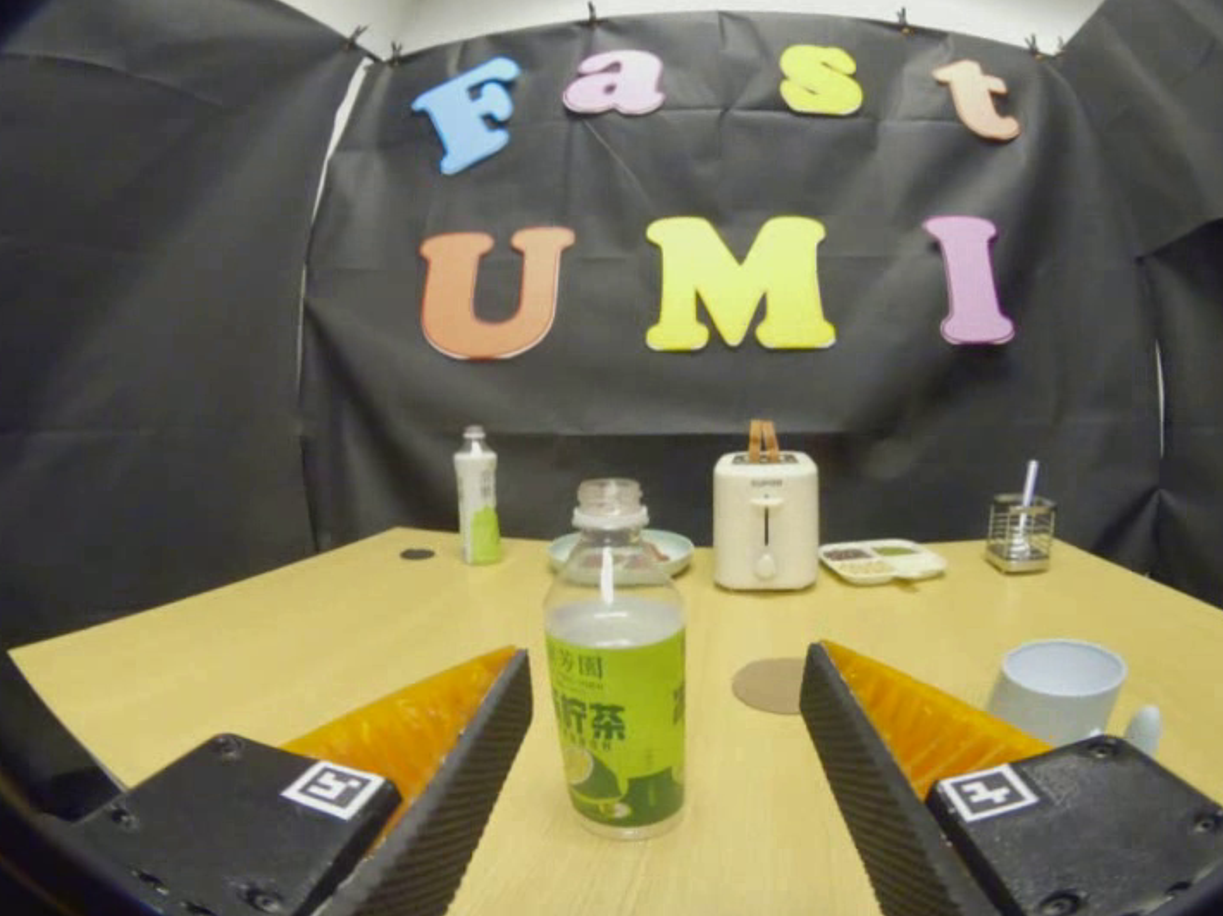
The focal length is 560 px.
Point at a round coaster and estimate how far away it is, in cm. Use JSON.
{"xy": [767, 682], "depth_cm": 37.5}
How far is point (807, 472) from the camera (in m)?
0.595
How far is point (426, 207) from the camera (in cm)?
95.4
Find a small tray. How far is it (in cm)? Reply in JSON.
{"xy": [874, 562], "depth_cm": 63.6}
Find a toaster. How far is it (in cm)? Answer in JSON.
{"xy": [767, 484], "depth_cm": 59.0}
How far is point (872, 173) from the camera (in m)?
0.937
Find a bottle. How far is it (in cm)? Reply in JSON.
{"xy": [614, 608], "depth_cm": 19.2}
